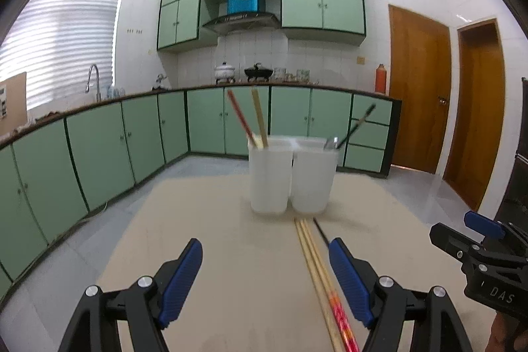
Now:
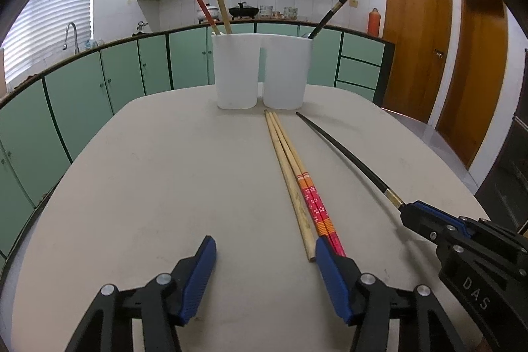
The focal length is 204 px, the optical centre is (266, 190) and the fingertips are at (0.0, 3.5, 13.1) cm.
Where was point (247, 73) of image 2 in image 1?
[279, 182]
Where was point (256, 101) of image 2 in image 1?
[286, 204]
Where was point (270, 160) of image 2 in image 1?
[303, 276]
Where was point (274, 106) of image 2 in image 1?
[302, 210]
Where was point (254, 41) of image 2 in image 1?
[287, 155]
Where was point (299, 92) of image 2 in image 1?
[325, 198]
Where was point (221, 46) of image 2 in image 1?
[258, 159]
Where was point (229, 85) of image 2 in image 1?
[263, 192]
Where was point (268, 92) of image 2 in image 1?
[297, 198]
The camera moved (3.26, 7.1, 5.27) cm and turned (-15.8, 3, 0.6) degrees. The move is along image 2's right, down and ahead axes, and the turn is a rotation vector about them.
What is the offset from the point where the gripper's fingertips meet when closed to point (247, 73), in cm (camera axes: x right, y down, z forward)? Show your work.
Match in image 1: (279, 182)
Lens distortion: too large to triangulate
Estimated depth ≈ 26.4 cm
Right of the camera ≈ -2.8 cm
Down from the camera ≈ -17.2 cm
From the fingertips = (right, down, depth) - fingertips = (-2.8, -17.2, 26.4) - (0.0, 3.5, 13.1) = (-2.8, -20.7, 13.3) cm
Between the fingers? no
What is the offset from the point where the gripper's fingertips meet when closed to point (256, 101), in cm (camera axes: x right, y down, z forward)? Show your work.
Match in image 1: (286, 204)
Lens distortion: too large to triangulate
Estimated depth ≈ 31.1 cm
Right of the camera ≈ -1.7 cm
Down from the camera ≈ -14.6 cm
From the fingertips = (right, down, depth) - fingertips = (-1.7, -14.6, 31.1) - (0.0, 3.5, 13.1) = (-1.7, -18.1, 18.0) cm
Between the fingers? no
